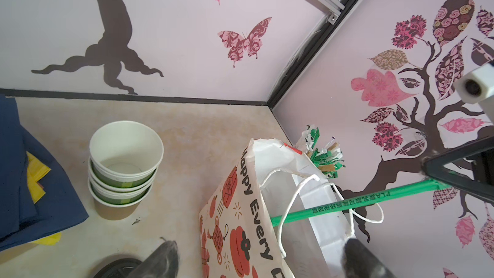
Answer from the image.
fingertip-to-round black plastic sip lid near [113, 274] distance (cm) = 33
